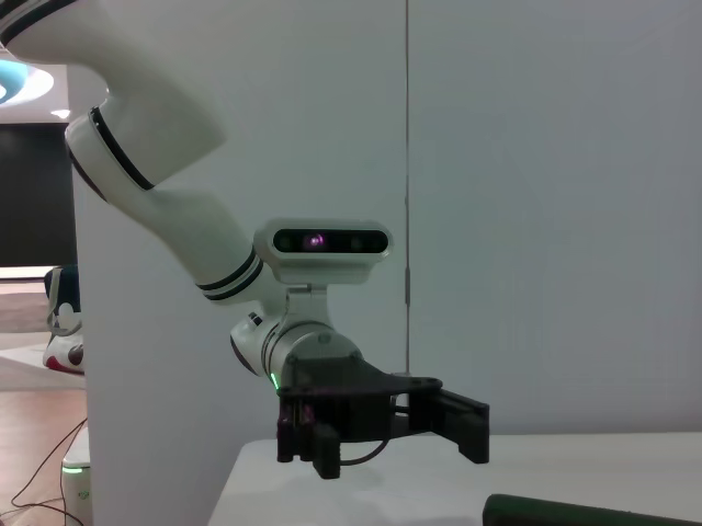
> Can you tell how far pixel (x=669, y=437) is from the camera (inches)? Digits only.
30.5
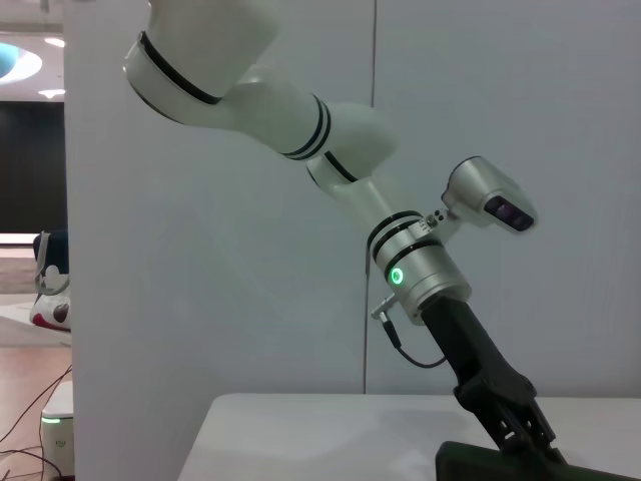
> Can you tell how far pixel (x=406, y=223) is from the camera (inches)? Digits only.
21.6
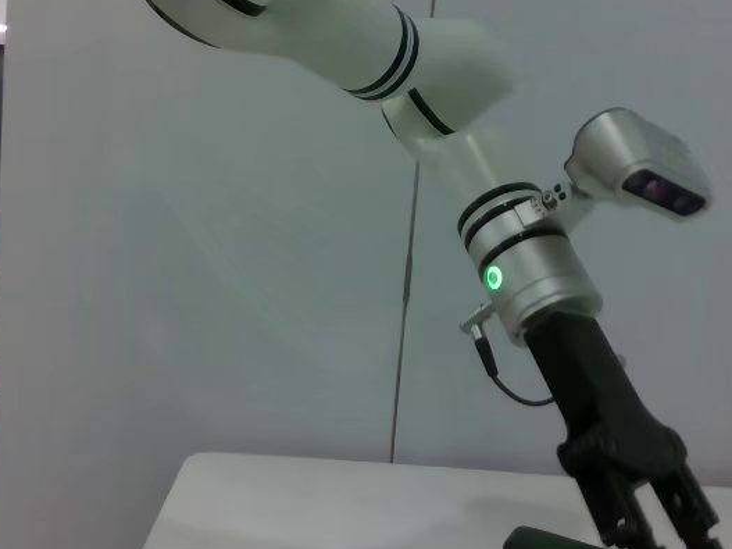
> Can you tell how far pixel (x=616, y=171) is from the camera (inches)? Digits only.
18.9
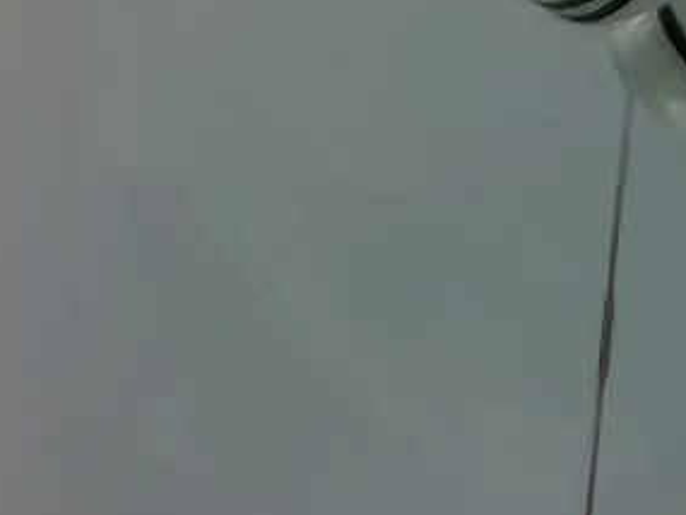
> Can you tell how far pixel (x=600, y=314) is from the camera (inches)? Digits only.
29.7
